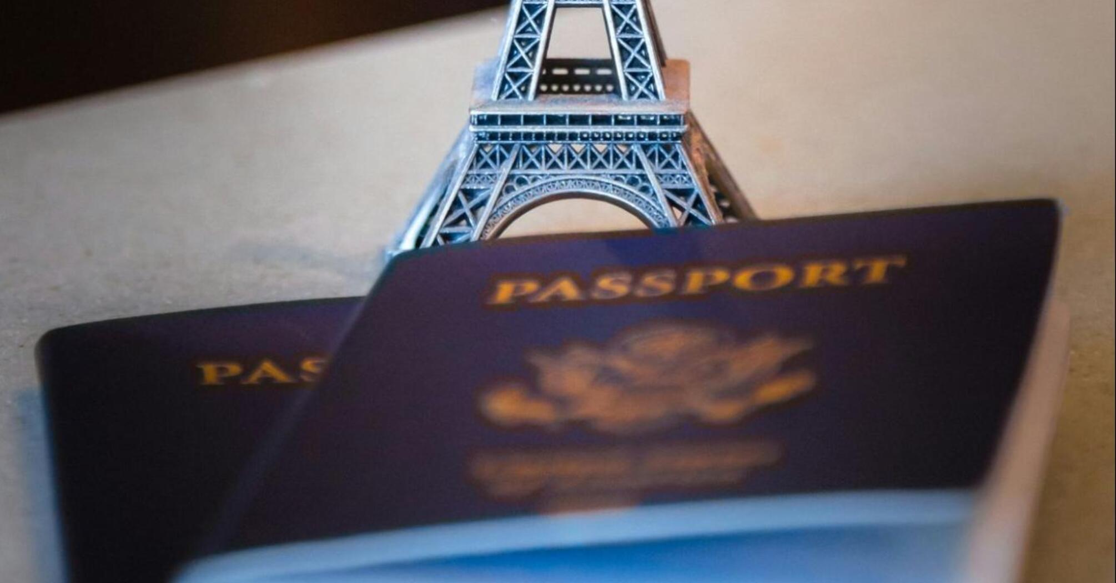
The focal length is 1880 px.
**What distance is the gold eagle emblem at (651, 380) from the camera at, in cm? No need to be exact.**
24

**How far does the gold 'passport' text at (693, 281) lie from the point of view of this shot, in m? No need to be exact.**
0.25

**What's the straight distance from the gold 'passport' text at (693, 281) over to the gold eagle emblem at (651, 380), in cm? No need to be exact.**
2

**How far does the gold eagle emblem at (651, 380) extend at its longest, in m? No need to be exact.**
0.04

